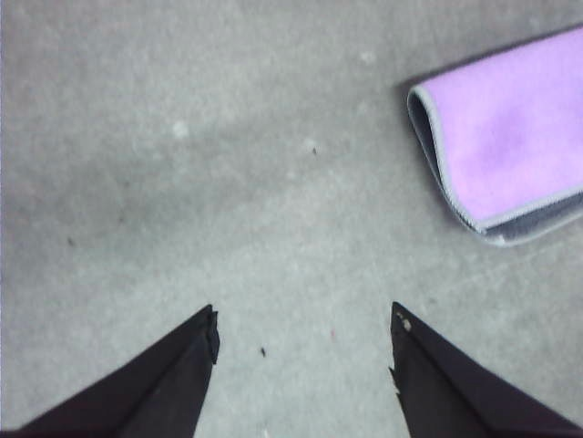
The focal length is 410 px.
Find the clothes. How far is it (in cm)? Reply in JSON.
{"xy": [509, 138], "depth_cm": 27.3}
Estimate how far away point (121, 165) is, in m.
0.239
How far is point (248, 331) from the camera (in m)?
0.250
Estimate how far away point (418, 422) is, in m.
0.101
